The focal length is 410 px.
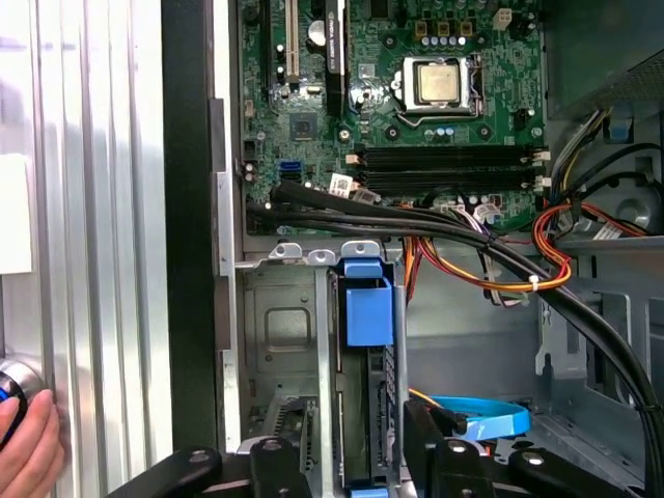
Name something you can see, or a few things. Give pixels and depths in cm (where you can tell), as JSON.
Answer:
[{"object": "blue data cable", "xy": [482, 423]}, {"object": "disk", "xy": [363, 410], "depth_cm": 19.2}]

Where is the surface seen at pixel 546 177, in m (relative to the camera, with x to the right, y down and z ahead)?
(0.167, -0.060, 0.319)

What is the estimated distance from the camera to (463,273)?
260 mm

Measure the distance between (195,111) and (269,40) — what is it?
190mm

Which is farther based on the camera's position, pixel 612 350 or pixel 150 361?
pixel 150 361

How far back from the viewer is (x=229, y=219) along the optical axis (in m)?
0.177

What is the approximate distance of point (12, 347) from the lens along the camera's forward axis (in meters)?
0.336

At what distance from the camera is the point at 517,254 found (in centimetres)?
26.3

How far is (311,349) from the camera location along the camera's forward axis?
339mm

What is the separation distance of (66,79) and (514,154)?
0.372 meters

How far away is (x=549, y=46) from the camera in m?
0.336

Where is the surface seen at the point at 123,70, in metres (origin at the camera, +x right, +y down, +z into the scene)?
(-0.174, -0.154, 0.339)

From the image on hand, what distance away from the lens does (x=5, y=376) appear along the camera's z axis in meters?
0.324

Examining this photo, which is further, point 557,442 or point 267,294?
point 267,294

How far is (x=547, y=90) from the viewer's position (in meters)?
0.341

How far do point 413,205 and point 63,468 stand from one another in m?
0.354

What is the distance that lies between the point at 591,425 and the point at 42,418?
41.1cm

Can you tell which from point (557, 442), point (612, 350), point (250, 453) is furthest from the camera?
point (557, 442)
